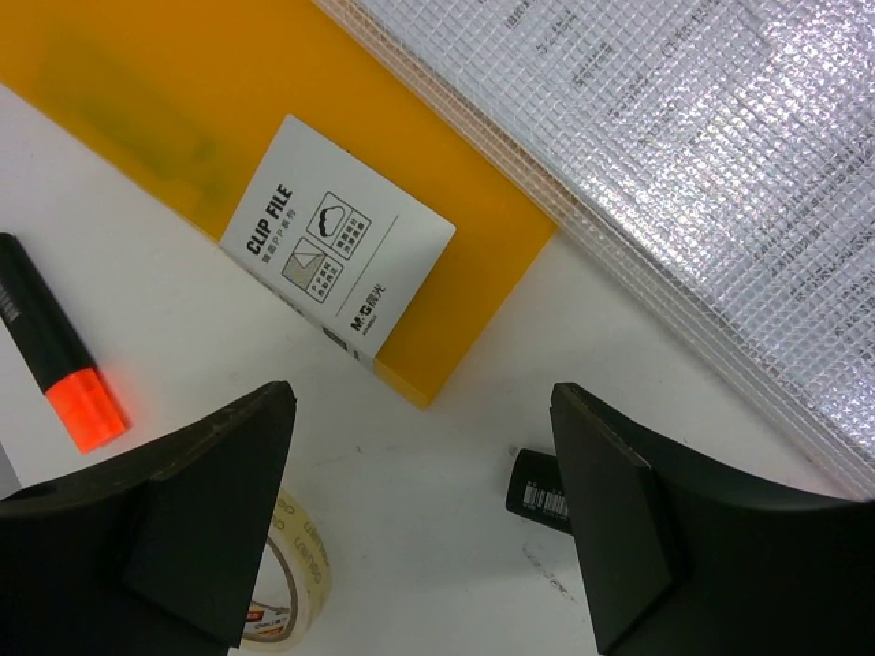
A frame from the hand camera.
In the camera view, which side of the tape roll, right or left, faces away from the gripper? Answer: Left
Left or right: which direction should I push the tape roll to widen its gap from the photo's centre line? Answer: Left
